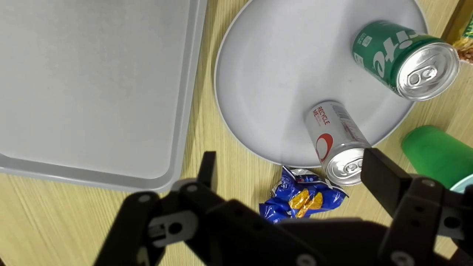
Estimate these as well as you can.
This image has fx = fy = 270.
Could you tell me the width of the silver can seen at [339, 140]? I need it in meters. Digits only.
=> 0.053
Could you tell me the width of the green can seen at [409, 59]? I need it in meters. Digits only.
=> 0.059
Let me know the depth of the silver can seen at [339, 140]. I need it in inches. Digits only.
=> 11.5
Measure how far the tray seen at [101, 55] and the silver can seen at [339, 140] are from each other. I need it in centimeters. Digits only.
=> 29.7
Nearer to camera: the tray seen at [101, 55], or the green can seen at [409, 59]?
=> green can
